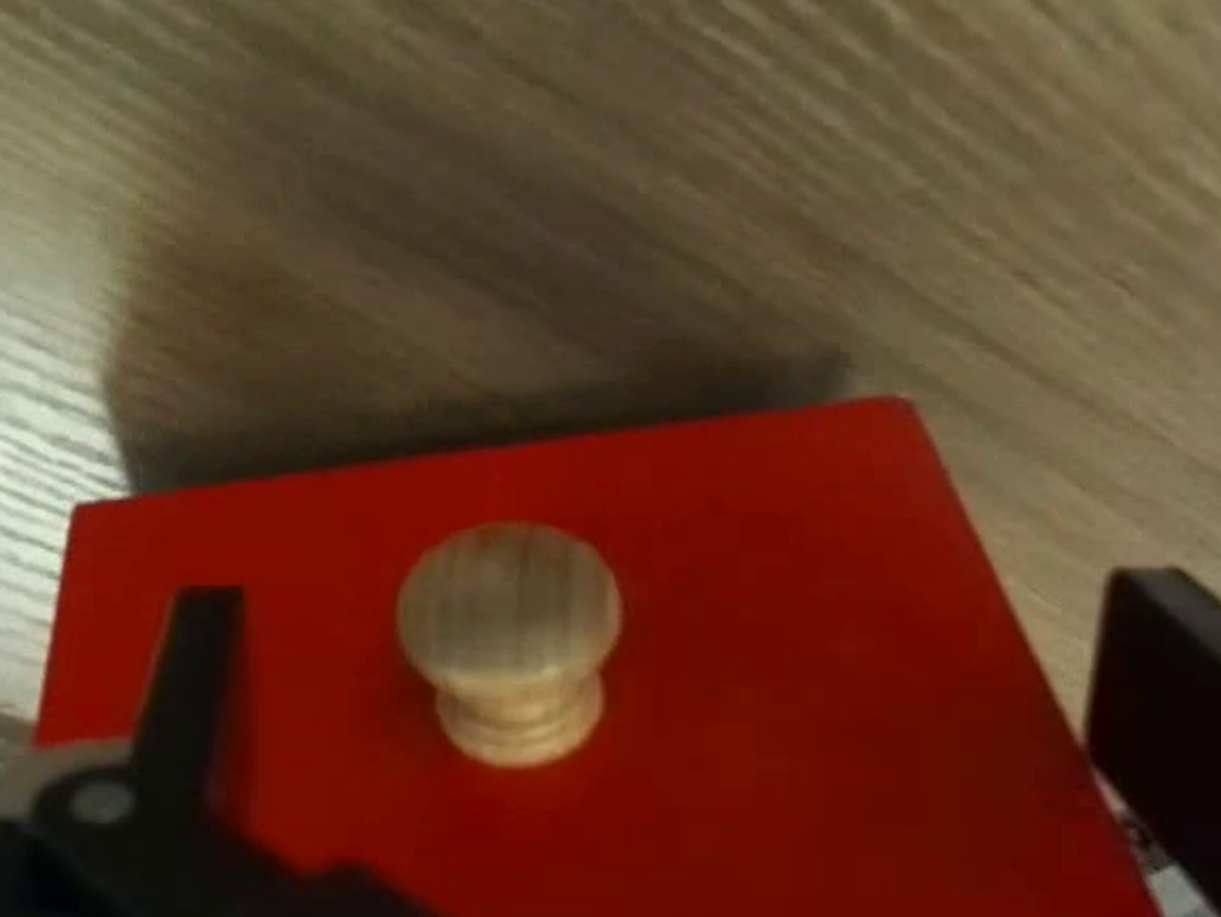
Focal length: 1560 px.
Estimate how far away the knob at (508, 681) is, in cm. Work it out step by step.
Actual size ≈ 2.7 cm
Edge pixels: (508, 522), (508, 769)
Size in pixels = 769 - 522 = 247 px
Depth = focal length · actual size / size in pixels = 1560 · 2.7 / 247 = 17.1 cm
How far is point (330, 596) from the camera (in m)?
0.194
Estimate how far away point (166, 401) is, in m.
0.223
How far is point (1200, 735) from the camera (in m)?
0.141
